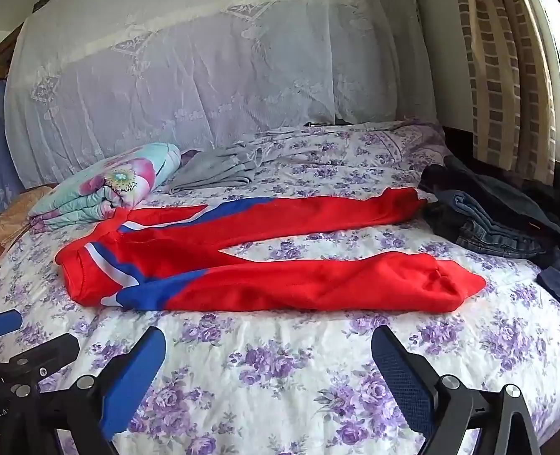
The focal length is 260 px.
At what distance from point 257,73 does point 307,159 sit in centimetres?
37.0

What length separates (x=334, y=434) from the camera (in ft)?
0.412

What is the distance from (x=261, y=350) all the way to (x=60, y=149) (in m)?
1.191

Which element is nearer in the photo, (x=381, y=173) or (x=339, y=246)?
(x=339, y=246)

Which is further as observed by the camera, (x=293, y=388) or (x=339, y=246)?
(x=339, y=246)

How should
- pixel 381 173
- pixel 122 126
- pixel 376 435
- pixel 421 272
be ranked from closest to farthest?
pixel 376 435
pixel 421 272
pixel 381 173
pixel 122 126

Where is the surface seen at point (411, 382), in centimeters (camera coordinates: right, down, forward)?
(4.6, 5.2, 6.8)

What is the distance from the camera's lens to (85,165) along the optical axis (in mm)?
856

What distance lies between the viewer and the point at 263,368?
182 mm

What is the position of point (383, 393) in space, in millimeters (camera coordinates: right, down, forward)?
(80, 121, 150)

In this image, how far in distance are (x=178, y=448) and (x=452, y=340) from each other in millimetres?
248

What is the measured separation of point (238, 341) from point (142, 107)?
949 millimetres

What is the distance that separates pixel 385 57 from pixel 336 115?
0.327 meters

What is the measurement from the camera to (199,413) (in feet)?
0.473

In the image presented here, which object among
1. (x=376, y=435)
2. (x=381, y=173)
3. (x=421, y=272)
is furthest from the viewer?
(x=381, y=173)

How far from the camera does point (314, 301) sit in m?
0.231

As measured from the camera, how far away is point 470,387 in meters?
0.135

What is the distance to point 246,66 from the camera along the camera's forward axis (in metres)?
0.776

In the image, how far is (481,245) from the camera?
31.6cm

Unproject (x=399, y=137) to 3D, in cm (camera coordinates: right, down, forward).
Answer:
(40.4, -31.3, 76.8)

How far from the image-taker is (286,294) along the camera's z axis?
0.241 metres

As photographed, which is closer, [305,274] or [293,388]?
[293,388]

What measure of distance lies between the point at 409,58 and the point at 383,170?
57.0 cm
